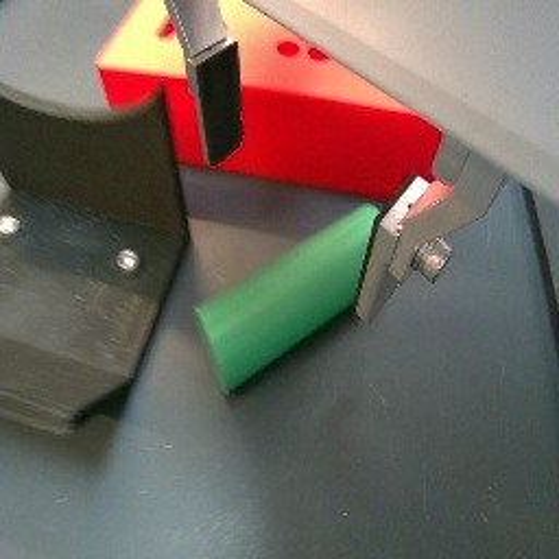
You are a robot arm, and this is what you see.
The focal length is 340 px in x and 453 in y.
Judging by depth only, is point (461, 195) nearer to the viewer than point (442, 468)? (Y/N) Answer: Y
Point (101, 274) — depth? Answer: 7.2 in
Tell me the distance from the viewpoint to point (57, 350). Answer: 6.4 in
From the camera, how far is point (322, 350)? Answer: 6.9 in
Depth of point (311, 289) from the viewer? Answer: 6.1 in
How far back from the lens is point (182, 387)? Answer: 6.4 in
